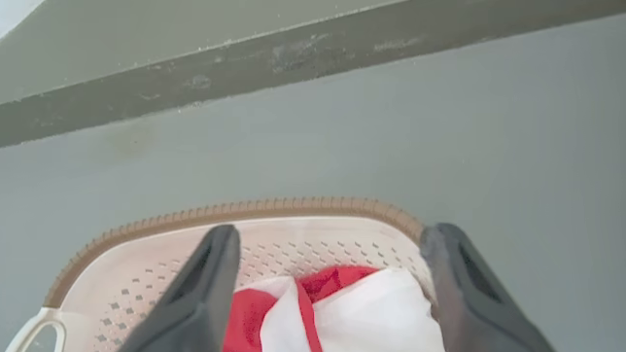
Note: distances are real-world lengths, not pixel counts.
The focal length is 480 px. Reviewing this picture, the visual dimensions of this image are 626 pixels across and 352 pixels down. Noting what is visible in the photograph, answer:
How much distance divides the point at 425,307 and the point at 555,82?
24.3cm

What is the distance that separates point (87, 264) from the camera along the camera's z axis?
33.6 cm

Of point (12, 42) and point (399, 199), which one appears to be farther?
point (12, 42)

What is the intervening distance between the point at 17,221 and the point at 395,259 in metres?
0.51

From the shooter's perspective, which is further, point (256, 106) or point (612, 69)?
point (256, 106)

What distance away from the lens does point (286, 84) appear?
535mm

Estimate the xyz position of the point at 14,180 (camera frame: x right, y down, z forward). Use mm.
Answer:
(-402, 6, 636)

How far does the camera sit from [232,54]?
1.645 feet

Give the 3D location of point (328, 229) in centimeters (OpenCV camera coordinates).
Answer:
(1.0, 3.5, 30.8)

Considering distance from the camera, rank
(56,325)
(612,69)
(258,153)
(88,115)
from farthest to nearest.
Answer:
(88,115)
(258,153)
(612,69)
(56,325)

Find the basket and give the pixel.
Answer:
[239,213]

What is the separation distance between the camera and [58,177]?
1.986ft

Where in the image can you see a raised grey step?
(327,37)

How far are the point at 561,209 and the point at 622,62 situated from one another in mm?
149

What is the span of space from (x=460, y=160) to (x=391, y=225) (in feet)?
0.57

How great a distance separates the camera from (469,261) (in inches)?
3.66

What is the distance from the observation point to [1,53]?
0.65m

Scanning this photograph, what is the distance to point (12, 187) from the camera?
0.63m

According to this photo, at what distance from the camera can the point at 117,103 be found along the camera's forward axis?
580 mm
